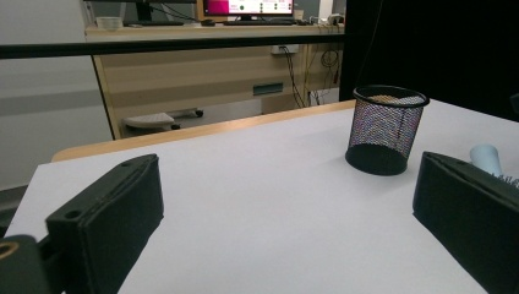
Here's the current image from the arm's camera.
Operator: How long is the cup at column 389, row 105 please, in metres?
Robot: 0.124 metres
Operator: depth of the cup at column 389, row 105
Answer in metres.
Robot: 0.303 metres
